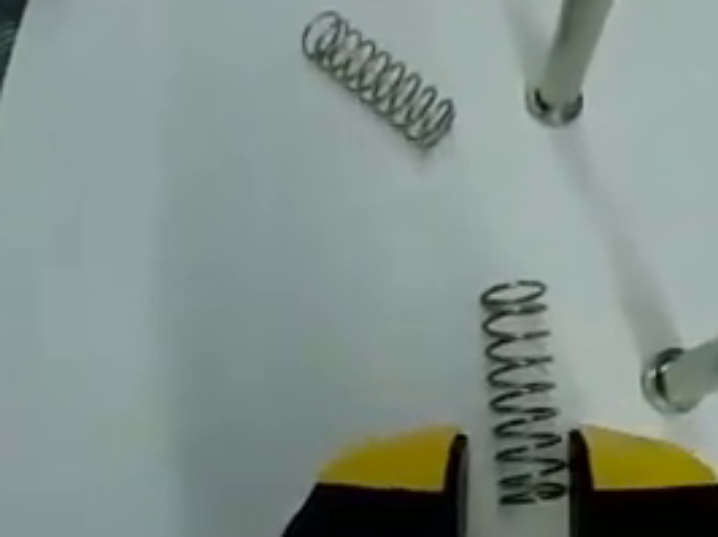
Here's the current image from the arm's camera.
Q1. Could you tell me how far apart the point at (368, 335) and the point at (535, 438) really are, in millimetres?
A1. They're about 46 mm apart.

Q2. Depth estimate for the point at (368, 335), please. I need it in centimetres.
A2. Roughly 13.9 cm.

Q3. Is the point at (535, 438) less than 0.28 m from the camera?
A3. Yes

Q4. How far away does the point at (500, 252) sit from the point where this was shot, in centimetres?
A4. It's about 14.2 cm away.

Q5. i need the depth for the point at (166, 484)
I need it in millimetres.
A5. 132 mm or so.

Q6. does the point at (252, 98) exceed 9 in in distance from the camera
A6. No

